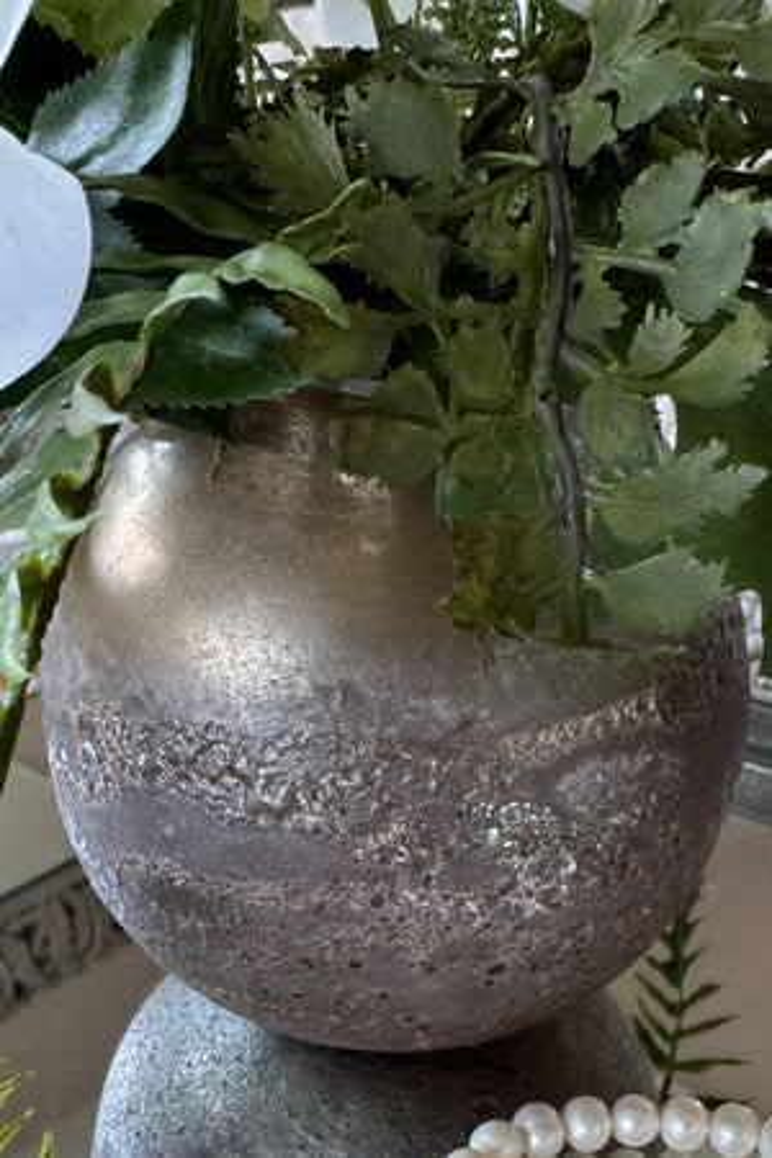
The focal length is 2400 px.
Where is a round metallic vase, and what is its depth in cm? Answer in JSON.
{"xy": [364, 755], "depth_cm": 62.9}
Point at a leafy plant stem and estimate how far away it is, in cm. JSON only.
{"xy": [554, 346], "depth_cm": 55.5}
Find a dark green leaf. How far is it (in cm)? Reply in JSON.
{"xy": [186, 204], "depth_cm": 59.0}
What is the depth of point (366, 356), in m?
0.582
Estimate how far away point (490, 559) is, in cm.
58.6
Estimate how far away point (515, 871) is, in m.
0.643
